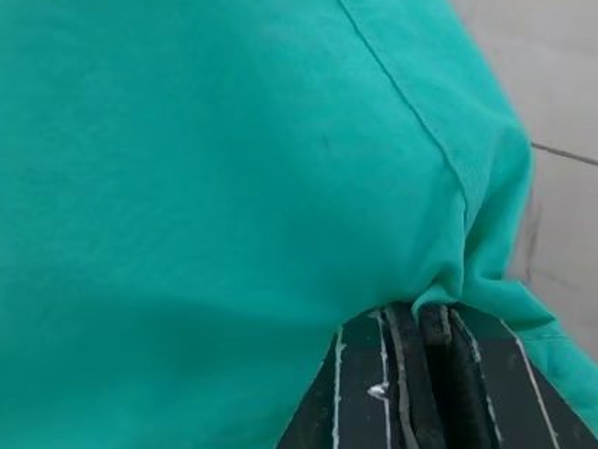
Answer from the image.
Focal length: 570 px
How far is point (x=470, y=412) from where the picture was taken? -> ~6.4 cm
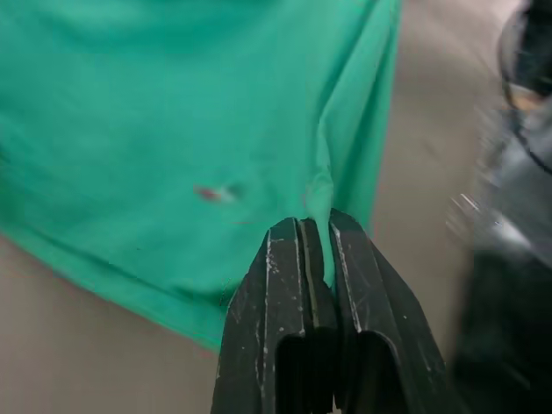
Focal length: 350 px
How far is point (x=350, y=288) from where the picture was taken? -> ~6.3 cm
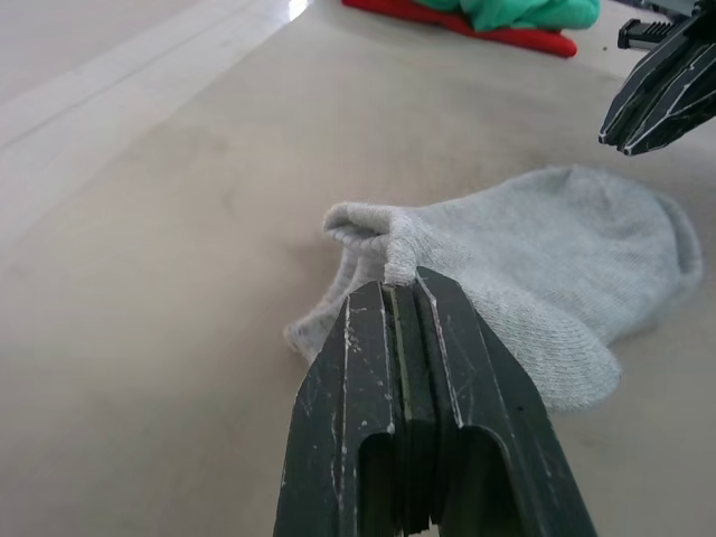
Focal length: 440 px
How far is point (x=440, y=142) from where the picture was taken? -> ~23.1 cm
